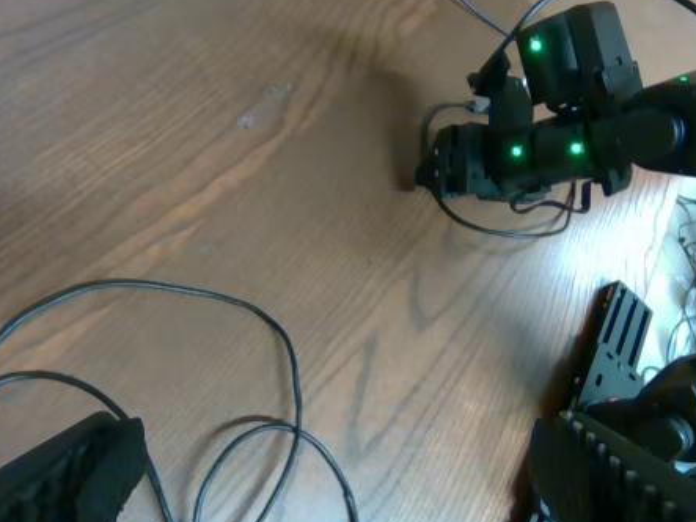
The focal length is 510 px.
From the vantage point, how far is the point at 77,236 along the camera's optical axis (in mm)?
392

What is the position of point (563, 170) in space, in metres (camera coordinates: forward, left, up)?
(0.403, -0.169, 0.071)

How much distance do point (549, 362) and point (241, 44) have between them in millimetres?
466

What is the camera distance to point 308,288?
46.0 centimetres

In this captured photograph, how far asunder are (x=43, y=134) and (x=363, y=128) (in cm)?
30.6

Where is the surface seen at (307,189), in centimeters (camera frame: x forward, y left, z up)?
(49.7, 4.0, 6.9)

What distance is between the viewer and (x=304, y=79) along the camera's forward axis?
54.6 cm

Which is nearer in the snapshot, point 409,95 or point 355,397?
point 355,397

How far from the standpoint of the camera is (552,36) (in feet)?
1.221

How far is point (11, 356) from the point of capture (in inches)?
13.64

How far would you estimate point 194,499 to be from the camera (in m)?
0.362

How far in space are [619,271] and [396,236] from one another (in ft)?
1.062

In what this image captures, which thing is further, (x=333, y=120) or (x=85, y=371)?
(x=333, y=120)

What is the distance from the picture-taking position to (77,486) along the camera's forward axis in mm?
78

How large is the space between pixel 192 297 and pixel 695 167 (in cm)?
37.0

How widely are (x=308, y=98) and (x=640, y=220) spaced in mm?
490

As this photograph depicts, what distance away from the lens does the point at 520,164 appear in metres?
0.435

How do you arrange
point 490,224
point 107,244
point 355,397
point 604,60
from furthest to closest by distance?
point 490,224 → point 355,397 → point 107,244 → point 604,60

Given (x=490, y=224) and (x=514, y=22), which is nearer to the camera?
(x=490, y=224)

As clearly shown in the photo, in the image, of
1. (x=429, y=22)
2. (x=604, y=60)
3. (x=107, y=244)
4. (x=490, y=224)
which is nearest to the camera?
(x=604, y=60)

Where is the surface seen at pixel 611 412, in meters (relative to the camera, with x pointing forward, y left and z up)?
(0.456, -0.236, -0.136)

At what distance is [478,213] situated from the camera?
582 millimetres

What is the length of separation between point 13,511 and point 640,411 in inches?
18.50
